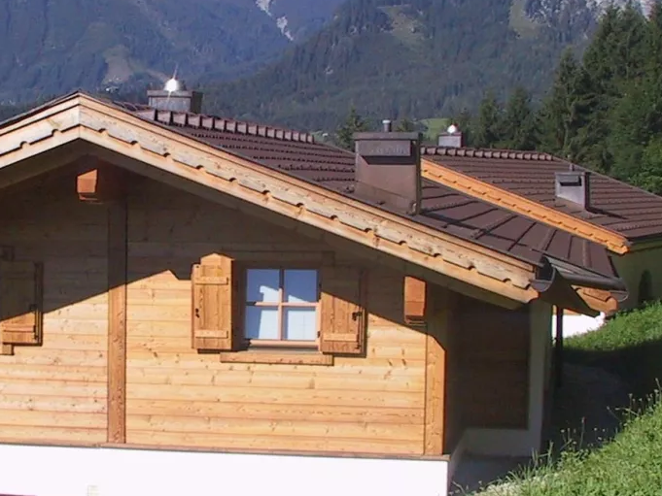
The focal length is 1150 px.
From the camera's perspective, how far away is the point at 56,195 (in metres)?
11.9

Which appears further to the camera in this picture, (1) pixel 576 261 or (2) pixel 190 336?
(1) pixel 576 261

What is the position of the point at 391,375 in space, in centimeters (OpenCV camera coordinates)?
(59, 128, 1184)

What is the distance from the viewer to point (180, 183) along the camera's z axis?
11.2 m

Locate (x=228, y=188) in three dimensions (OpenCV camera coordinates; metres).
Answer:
(-0.98, -0.57, 10.93)

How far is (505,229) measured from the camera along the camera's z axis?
51.6 feet

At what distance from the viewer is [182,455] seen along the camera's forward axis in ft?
38.8

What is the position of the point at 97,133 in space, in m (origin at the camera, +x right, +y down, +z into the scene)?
(-2.25, -1.11, 10.91)

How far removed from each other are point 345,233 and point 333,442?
7.53 ft

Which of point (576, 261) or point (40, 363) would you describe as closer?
point (40, 363)

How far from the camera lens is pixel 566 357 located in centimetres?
2388

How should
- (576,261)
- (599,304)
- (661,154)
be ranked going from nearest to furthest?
(599,304) < (576,261) < (661,154)

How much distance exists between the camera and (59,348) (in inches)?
471

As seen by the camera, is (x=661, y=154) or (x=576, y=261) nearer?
(x=576, y=261)

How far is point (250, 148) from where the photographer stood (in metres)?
13.7

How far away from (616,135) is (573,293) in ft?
195

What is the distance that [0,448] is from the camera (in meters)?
11.9

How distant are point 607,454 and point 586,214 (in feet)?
60.1

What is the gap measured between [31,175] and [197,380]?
8.91ft

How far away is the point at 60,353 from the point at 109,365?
0.54 m

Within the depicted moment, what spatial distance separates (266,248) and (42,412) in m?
2.96

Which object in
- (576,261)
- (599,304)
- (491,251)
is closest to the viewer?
(491,251)

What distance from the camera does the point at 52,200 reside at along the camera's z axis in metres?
11.9
